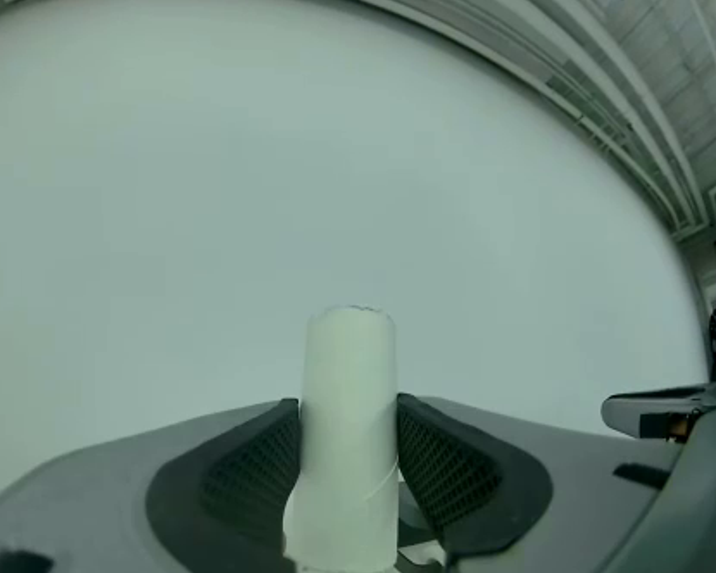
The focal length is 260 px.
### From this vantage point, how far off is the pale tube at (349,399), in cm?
Depth: 10.7 cm.

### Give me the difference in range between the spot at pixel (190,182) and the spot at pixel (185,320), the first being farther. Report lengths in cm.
The spot at pixel (190,182) is 4.9 cm farther back.

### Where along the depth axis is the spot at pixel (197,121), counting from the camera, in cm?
I'd estimate 32.2 cm.

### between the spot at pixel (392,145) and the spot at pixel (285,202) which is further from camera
The spot at pixel (392,145) is the farther one.

